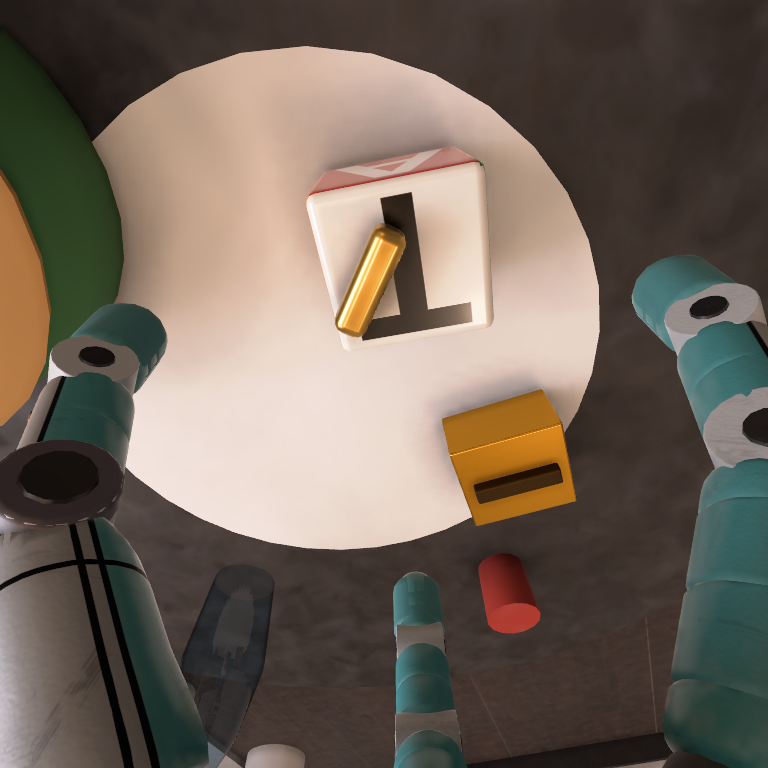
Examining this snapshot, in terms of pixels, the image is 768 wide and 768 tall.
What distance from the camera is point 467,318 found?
0.26m

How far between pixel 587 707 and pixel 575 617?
5.818 ft

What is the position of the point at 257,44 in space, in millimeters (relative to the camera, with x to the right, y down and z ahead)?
(-73, -195, 261)

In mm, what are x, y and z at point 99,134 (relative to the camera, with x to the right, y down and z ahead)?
(-177, -155, 283)

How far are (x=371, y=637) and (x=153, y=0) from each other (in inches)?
25.27

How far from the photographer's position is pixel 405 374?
1.242 ft

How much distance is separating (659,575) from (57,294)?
634 millimetres

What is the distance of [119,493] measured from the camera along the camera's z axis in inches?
2.45

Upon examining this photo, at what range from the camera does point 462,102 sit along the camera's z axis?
278 millimetres

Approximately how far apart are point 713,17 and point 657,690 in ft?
7.52

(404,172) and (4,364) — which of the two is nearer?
(404,172)

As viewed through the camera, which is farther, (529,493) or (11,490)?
(529,493)

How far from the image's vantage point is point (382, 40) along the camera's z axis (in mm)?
261

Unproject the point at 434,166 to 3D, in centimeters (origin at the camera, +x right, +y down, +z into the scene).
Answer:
(2.5, -10.6, 22.1)

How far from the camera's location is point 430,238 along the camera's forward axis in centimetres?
23.2

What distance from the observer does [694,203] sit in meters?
0.31

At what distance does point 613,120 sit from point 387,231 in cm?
18.3

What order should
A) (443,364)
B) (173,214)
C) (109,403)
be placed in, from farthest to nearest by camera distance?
(443,364) > (173,214) > (109,403)

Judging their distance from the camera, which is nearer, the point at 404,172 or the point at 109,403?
the point at 109,403

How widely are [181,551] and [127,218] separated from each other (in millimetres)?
347

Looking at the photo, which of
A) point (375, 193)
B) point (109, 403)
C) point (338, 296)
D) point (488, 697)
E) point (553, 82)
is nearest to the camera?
point (109, 403)

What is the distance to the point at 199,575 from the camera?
51.2cm

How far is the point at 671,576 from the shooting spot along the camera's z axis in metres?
0.53
